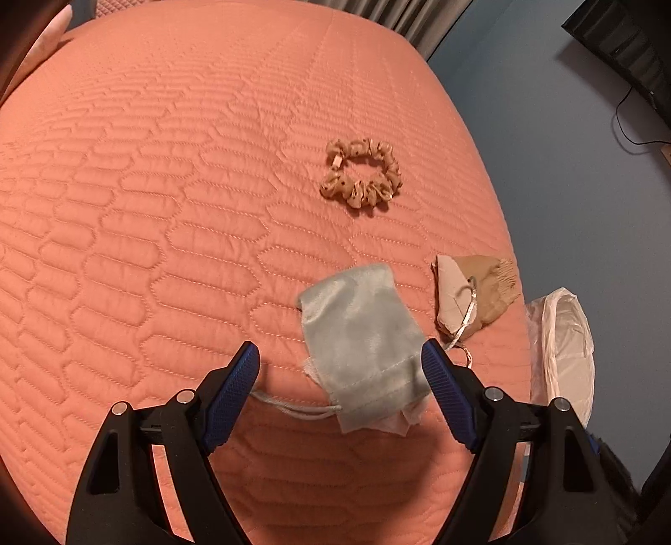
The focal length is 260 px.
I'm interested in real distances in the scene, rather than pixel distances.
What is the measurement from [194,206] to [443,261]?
186mm

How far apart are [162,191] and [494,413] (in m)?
0.22

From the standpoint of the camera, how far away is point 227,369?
0.294 ft

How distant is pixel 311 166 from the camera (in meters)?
0.20

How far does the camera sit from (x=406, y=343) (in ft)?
0.47

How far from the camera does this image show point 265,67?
0.24 m

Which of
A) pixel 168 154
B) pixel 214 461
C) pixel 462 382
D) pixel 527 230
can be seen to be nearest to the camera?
pixel 462 382

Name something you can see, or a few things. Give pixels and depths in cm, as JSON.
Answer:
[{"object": "tan pouch", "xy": [482, 293], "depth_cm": 18.0}, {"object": "grey pouch", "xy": [360, 335], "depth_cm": 14.4}, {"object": "scrunchie", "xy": [362, 174], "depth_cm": 21.6}, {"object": "bed", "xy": [167, 209], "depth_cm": 14.4}]

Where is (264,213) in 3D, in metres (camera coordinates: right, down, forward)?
(-0.052, -0.042, 0.169)

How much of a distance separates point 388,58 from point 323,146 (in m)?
0.41

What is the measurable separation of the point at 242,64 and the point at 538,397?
56.0 centimetres

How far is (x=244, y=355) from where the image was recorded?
0.10 m

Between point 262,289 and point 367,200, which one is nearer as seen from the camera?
point 262,289

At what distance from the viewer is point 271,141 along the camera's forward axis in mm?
197

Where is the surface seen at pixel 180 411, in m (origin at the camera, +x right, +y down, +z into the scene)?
(-0.050, 0.043, 0.061)

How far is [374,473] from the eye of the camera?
12.9cm

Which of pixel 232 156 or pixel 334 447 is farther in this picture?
pixel 232 156

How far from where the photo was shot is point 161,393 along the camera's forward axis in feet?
0.35
